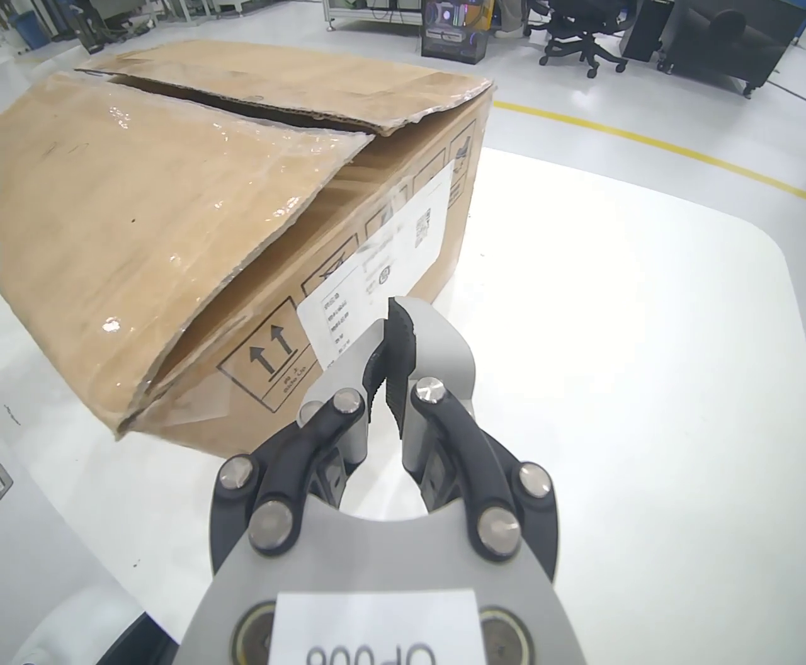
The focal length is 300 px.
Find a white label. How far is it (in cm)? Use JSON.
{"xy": [424, 626], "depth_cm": 4.8}
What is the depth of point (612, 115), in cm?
174.1
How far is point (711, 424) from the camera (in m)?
0.22
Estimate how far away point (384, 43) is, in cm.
247.0
